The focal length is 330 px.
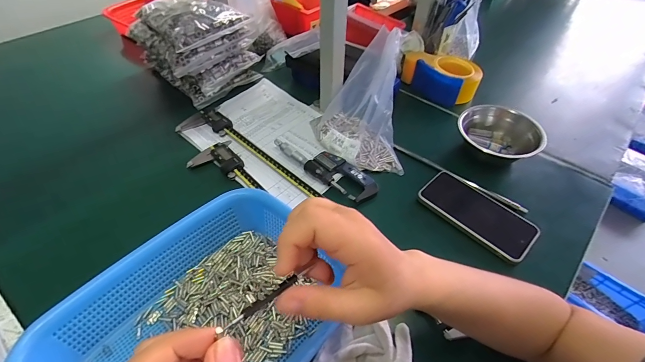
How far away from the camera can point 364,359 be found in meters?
0.34

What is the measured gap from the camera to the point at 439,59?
63.1 centimetres

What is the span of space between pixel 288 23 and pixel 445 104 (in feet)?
1.37

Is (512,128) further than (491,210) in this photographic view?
Yes

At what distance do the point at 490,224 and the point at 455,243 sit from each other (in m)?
0.05

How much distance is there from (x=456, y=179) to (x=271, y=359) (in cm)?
35.6

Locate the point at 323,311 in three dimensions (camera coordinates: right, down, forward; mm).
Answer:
(0, 78, 194)

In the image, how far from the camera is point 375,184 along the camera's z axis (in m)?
0.49

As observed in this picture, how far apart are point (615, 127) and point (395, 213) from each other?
0.48m

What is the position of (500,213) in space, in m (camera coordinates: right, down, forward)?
(0.248, 0.045, 0.452)

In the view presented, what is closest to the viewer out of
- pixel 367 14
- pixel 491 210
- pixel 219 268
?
pixel 219 268

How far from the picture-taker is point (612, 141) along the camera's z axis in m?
0.54

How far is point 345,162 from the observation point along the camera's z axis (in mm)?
514

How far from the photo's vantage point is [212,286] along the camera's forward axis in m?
0.39

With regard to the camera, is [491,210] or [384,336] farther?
[491,210]

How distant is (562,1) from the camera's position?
1.39 m

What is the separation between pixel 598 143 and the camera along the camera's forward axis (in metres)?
0.54

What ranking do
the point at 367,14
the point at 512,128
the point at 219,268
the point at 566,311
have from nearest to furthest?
the point at 566,311, the point at 219,268, the point at 512,128, the point at 367,14

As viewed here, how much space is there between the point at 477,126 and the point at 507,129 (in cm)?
5.0

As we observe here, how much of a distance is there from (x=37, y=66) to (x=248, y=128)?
576 millimetres

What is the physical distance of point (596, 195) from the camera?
47.6cm

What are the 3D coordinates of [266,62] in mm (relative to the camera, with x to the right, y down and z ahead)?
(-119, -252, 694)
